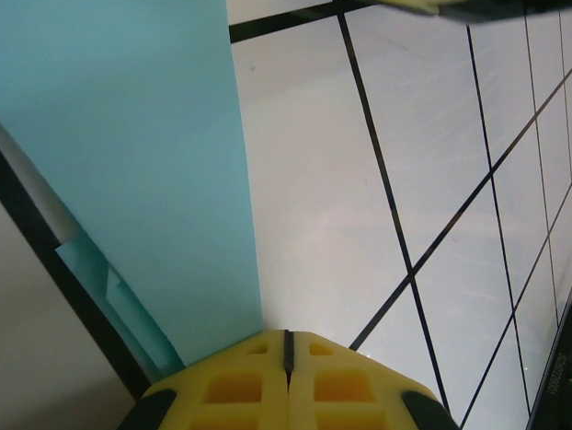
> Camera-to-table at pixel (340, 225) range? Reply in plain English.
About 11.5 centimeters from the camera.
> How far off is point (393, 63) from the table at pixel (340, 225)? Reply in plain English.
Best guess: 6.5 centimeters.
> Between the paper at pixel (130, 150) and point (451, 150), which is further from where the shot was taken? Reply in plain English.
Point (451, 150) is deeper.
